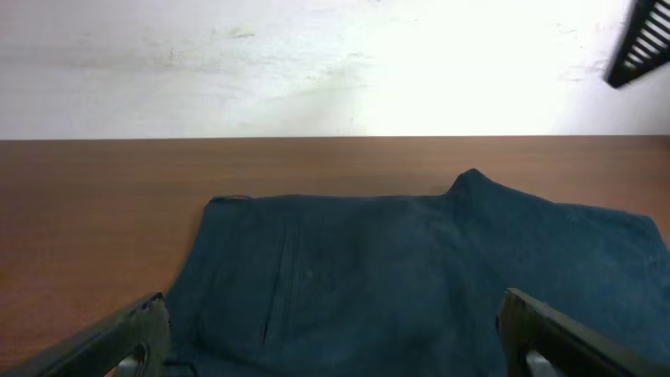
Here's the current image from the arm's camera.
Input: How far is it from the fingertips to the black garment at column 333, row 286 in centimeters?
Output: 24.4 cm.
